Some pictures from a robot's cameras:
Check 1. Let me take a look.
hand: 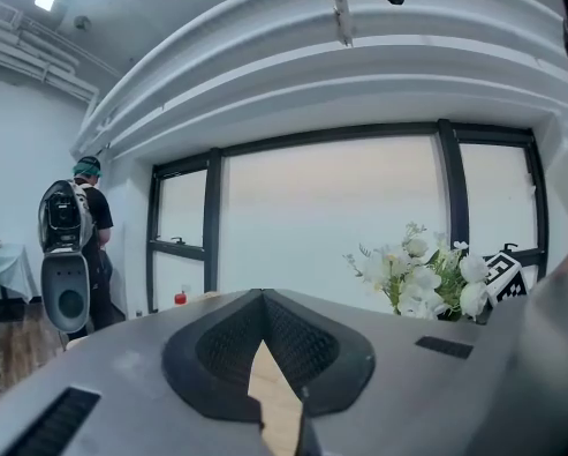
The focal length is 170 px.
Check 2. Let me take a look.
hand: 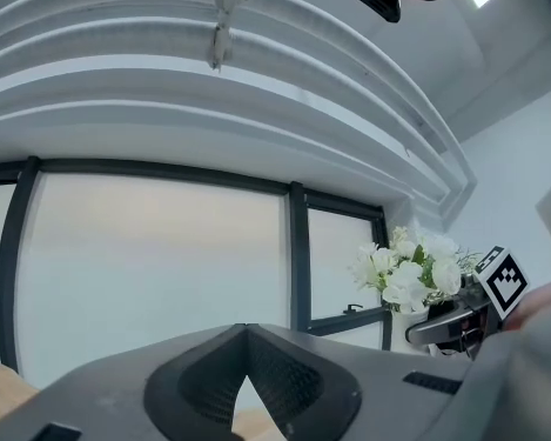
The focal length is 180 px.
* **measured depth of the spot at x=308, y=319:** 90 cm.
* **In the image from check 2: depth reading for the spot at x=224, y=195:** 97 cm.
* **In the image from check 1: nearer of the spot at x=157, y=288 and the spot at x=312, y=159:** The spot at x=312, y=159.
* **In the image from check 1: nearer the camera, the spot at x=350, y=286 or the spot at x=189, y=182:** The spot at x=350, y=286.
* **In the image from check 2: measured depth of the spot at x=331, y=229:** 121 cm.
